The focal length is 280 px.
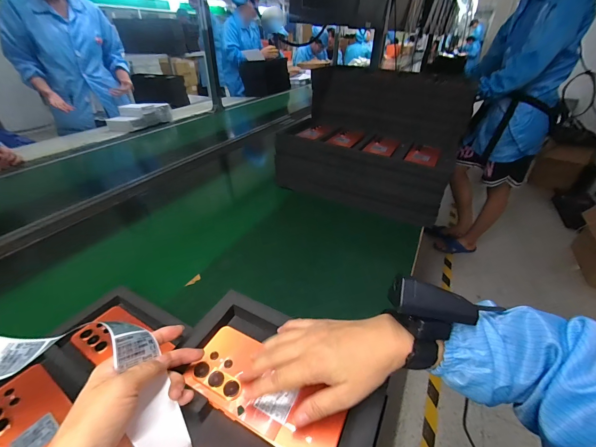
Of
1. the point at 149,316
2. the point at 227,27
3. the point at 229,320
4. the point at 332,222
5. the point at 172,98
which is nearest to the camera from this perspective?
the point at 229,320

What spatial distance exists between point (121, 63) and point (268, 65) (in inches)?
41.03

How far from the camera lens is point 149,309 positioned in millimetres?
460

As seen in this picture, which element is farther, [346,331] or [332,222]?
[332,222]

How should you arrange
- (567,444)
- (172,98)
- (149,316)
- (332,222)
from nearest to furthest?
(567,444)
(149,316)
(332,222)
(172,98)

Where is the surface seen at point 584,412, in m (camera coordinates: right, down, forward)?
(0.220, 0.145, 0.212)

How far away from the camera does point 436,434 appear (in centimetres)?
97.1

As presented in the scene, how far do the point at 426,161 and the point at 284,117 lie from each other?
104.1cm

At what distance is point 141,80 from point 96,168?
111.6cm

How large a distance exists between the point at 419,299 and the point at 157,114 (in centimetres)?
156.6

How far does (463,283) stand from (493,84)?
1007mm

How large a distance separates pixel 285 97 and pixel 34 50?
1662 millimetres

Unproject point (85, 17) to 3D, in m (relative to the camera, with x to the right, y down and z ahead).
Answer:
(-1.033, -1.000, 1.341)

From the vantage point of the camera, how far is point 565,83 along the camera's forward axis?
113.7 cm

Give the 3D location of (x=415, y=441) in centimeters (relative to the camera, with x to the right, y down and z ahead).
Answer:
(40.3, 75.3, 95.1)

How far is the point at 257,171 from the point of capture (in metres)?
2.115

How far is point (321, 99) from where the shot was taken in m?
0.906

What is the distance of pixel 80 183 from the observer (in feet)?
5.196

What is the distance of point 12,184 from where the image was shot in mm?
1150

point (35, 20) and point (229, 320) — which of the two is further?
point (35, 20)

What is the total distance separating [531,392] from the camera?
0.249 meters

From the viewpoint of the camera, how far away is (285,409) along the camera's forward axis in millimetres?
277

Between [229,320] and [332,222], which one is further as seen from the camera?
[332,222]
